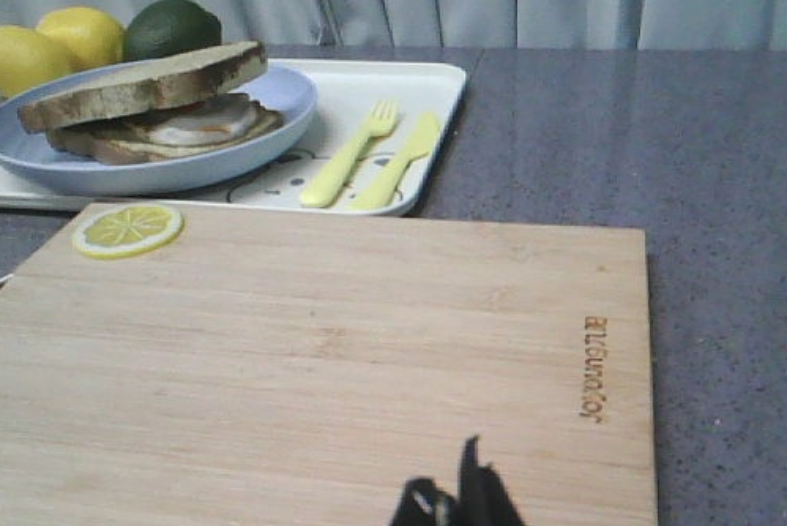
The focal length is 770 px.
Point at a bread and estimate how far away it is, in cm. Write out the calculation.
Pixel: (186, 78)
Endpoints: (20, 116), (266, 60)
Span in the image = √((266 − 20)² + (116 − 60)²) = 252 px
Physical span ≈ 16.3 cm
Distance from the camera = focal length × physical span / span in the image = 770 × 16.3 / 252 = 49.8 cm
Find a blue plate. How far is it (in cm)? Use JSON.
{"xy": [284, 90], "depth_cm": 59.9}
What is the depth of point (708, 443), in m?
0.317
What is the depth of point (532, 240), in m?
0.417
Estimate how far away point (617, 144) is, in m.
0.556
